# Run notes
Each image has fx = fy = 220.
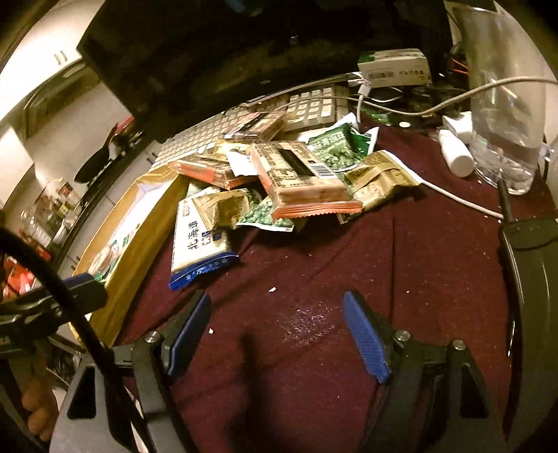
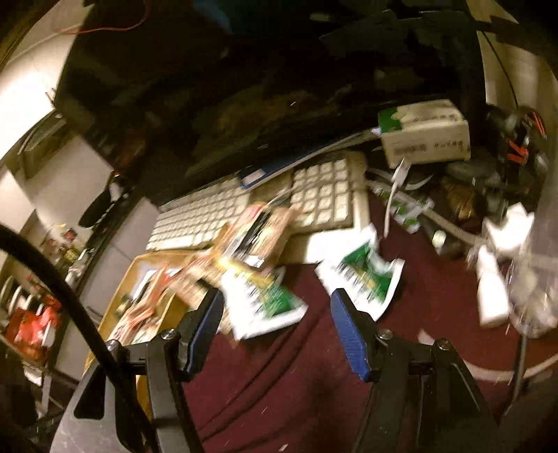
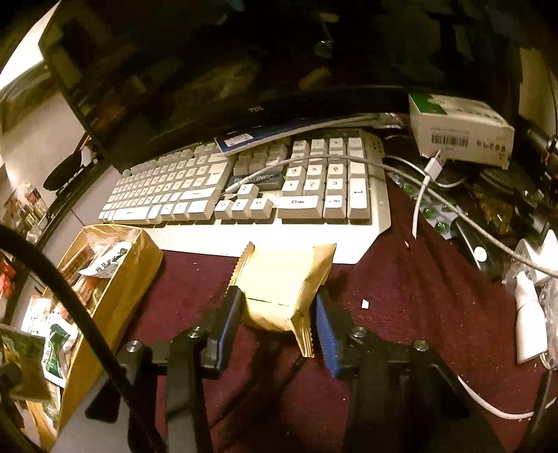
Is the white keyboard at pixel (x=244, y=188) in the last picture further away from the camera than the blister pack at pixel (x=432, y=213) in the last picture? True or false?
true
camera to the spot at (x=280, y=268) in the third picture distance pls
12.0 centimetres
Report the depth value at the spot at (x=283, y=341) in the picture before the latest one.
16.3 centimetres
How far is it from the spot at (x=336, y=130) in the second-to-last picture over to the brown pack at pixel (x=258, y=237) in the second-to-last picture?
18.4 centimetres
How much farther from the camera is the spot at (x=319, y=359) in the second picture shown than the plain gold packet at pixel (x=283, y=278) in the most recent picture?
2.5 centimetres
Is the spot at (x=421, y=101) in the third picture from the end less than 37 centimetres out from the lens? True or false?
true
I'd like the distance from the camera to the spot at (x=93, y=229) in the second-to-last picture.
92.7 centimetres
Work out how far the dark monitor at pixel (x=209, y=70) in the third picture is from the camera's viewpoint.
19.0 centimetres
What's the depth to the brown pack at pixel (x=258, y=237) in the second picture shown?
20.0 centimetres
